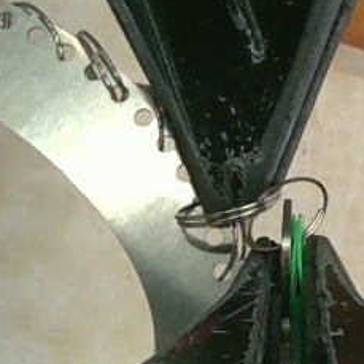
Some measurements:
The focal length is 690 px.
Quick one: the spot at 104,264 or the spot at 224,92, which is farther out from the camera?
the spot at 104,264

What's the camera depth reading for the spot at 16,261, in cm? Round it.
approx. 32 cm

Between the spot at 72,213 and the spot at 104,264, how far is it, in cm? Round it.
approx. 3 cm

Which of the two, the spot at 72,213 or the spot at 226,83, is further from the camera?
the spot at 72,213

Camera-to-spot at 361,325 range, in cm? Round it.
approx. 9 cm

What's the range from the camera to the spot at 129,325, in cm? Round it.
approx. 35 cm

dist the spot at 129,325 to the spot at 226,83, in cm? Round it.
approx. 23 cm

Estimate how far the spot at 224,92 lies from the spot at 16,261 in the physical scene. Report lengths in cm. Round it.
approx. 19 cm

